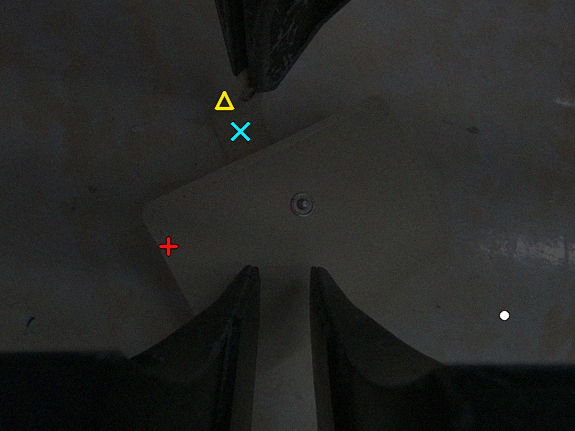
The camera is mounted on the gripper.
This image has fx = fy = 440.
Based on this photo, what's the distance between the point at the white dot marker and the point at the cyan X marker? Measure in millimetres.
150 mm
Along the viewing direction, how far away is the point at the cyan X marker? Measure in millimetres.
189 mm
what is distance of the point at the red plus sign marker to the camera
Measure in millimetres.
149 mm
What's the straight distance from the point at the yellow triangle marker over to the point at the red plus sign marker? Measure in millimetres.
75 mm
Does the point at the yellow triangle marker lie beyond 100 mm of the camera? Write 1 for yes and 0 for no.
1
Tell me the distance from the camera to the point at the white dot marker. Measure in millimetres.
207 mm
